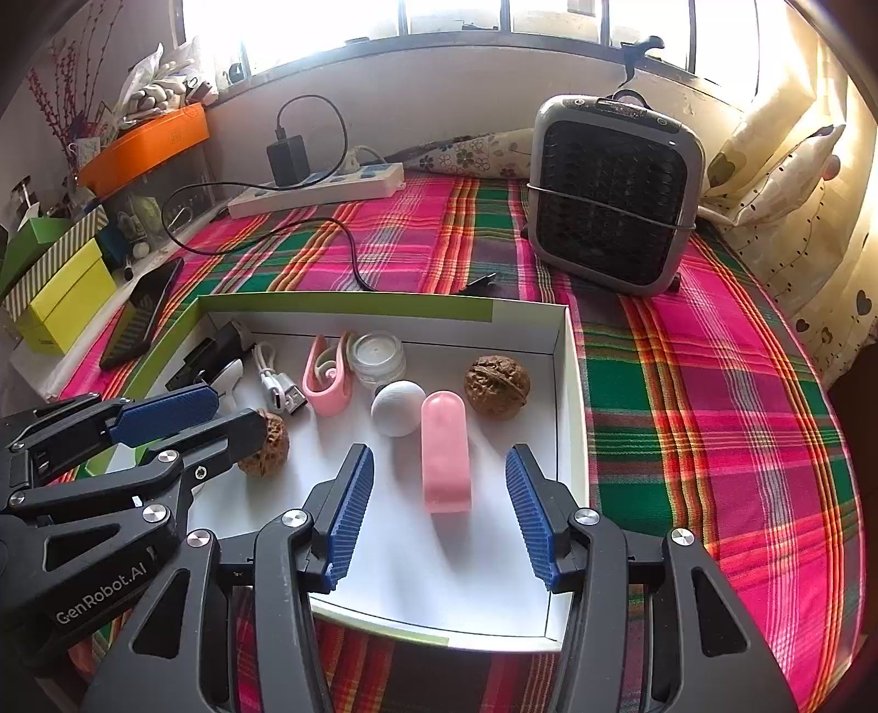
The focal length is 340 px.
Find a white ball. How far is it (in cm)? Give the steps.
Pixel: (398, 402)
Opposite edges: (391, 436), (403, 380)
Size in the image = √((403 - 391)² + (436 - 380)²) = 57 px
Real size ≈ 2.6 cm
Depth = focal length · real size / size in the image = 340 · 2.6 / 57 = 15.5 cm
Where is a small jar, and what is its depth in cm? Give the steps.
Pixel: (376, 357)
Opposite edges: (351, 367), (404, 352)
Size in the image = √((404 - 351)² + (367 - 352)²) = 55 px
Real size ≈ 2.7 cm
Depth = focal length · real size / size in the image = 340 · 2.7 / 55 = 16.7 cm
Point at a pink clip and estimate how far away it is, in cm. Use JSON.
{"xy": [330, 399], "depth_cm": 15.5}
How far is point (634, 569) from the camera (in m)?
0.061
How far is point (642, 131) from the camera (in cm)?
13.2
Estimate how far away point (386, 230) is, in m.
0.296
